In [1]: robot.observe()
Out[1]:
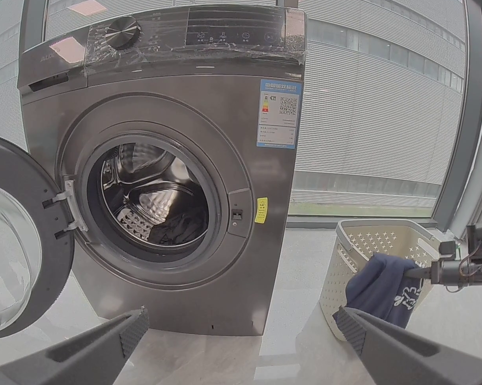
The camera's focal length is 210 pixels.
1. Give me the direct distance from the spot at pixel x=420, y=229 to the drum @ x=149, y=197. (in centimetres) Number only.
101.4
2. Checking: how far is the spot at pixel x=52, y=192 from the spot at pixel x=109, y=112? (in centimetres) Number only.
21.1
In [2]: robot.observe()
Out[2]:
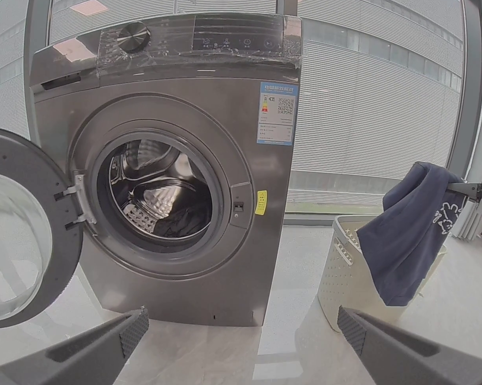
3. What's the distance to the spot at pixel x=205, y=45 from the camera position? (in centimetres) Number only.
30.2
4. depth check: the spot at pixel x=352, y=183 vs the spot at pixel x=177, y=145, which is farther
spot at pixel x=352, y=183
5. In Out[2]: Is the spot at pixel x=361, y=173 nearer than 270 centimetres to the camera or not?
yep
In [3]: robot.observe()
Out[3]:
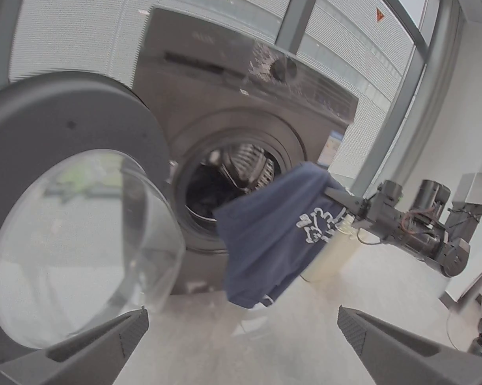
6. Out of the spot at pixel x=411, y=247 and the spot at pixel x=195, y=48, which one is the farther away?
spot at pixel x=195, y=48
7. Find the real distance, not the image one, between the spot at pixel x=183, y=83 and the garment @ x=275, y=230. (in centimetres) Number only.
32.8
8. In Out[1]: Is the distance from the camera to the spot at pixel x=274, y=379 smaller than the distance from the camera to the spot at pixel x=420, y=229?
yep
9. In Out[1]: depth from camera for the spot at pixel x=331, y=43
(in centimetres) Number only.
91.5
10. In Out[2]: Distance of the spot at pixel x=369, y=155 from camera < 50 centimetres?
nope
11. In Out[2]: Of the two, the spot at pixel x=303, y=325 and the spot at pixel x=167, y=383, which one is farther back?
spot at pixel x=303, y=325
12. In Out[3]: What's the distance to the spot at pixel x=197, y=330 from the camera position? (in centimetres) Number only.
60.1
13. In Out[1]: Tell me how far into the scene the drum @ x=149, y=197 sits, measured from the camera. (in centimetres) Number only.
71.4
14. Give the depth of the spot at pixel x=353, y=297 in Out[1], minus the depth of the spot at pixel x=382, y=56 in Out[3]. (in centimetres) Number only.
-96.4
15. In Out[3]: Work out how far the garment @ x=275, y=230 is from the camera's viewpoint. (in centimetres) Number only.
35.3
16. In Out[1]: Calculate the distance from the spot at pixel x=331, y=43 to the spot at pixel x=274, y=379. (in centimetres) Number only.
147.6
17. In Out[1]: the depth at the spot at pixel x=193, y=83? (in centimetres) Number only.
30.3
